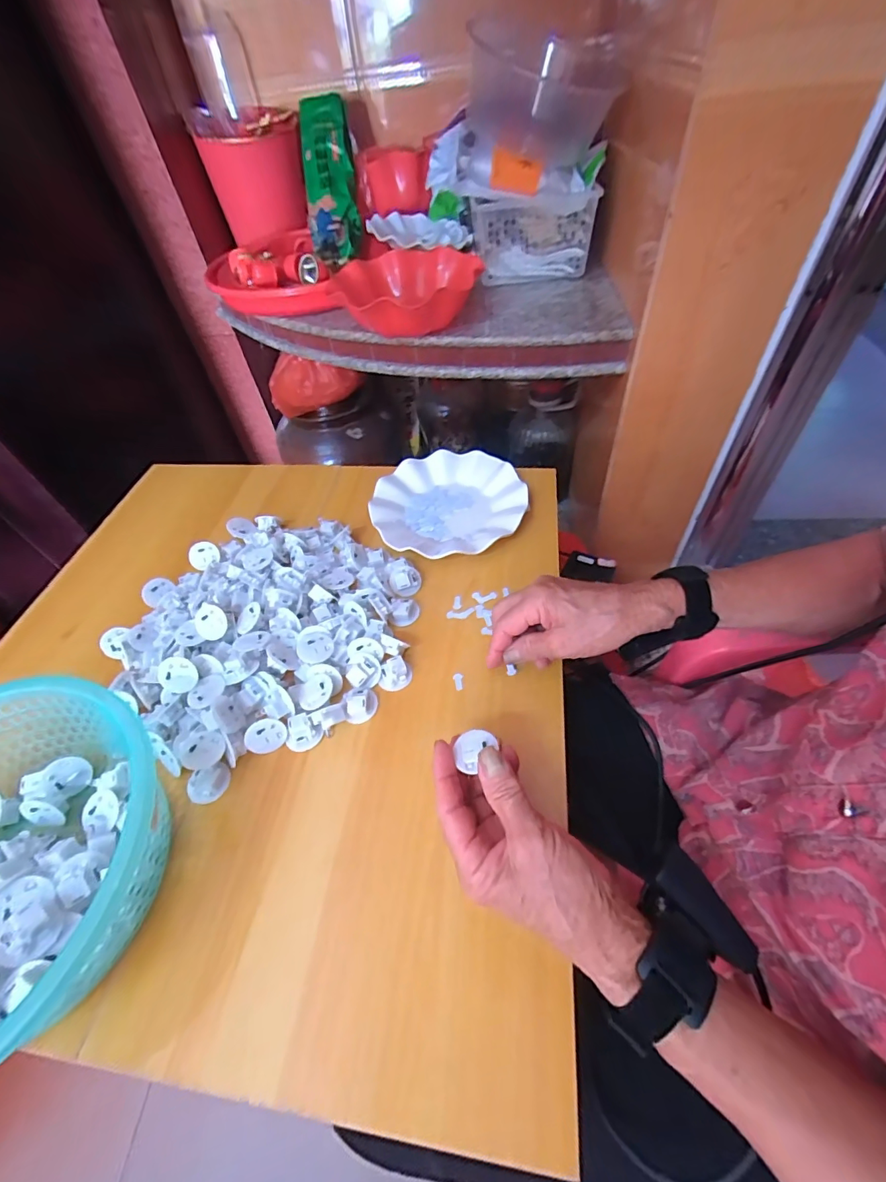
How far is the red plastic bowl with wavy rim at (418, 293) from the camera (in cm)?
70.8
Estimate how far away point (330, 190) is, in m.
0.797
